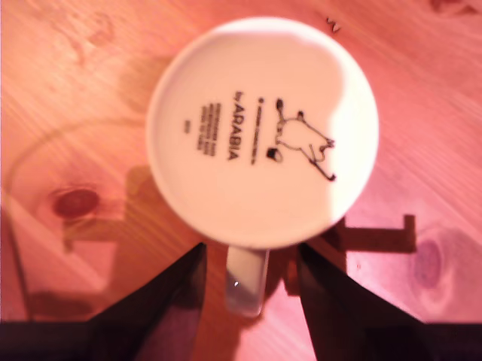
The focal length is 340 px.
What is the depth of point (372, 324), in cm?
7.7
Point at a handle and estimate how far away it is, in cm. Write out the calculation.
Location: (245, 286)
Endpoints: (226, 280), (265, 284)
Size in the image = √((265 - 226)² + (284 - 280)²) = 39 px
Real size ≈ 1.5 cm
Depth = focal length × real size / size in the image = 340 × 1.5 / 39 = 13.1 cm
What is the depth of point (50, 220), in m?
0.20
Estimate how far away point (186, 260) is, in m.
0.11
